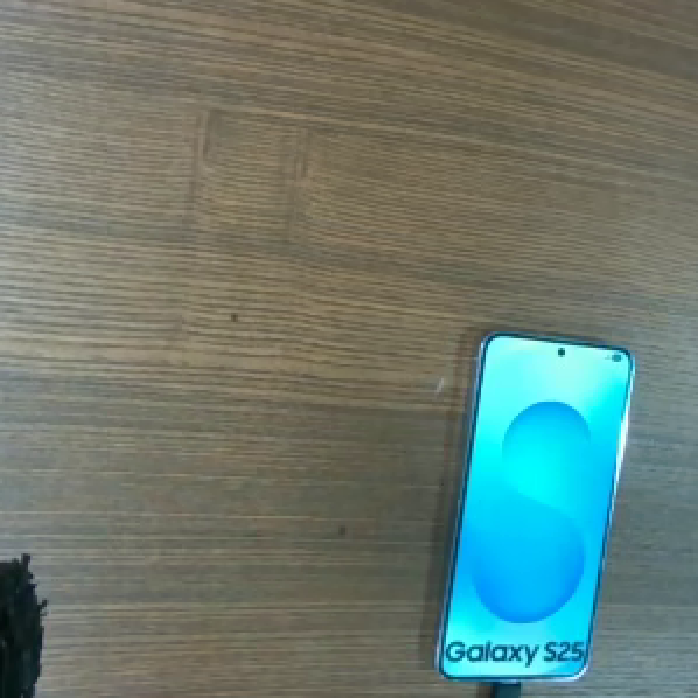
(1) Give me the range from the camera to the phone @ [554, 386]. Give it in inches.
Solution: 12.3 inches.
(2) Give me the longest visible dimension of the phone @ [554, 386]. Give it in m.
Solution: 0.145 meters.
